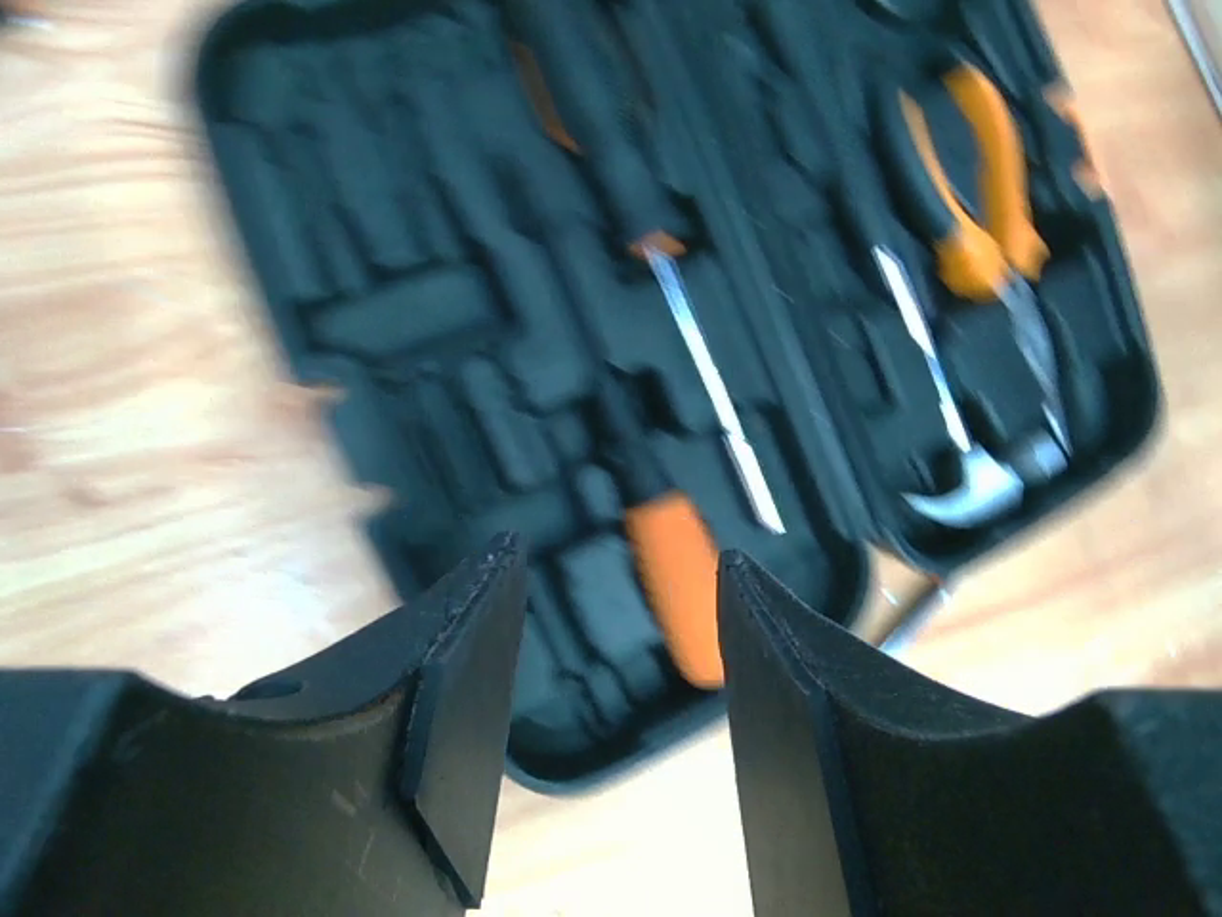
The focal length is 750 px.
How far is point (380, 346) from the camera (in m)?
0.228
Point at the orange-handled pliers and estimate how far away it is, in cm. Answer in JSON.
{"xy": [990, 258], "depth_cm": 28.1}
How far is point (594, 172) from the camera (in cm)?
23.9
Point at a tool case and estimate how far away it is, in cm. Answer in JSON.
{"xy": [434, 249], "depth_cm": 23.0}
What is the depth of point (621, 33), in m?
0.239
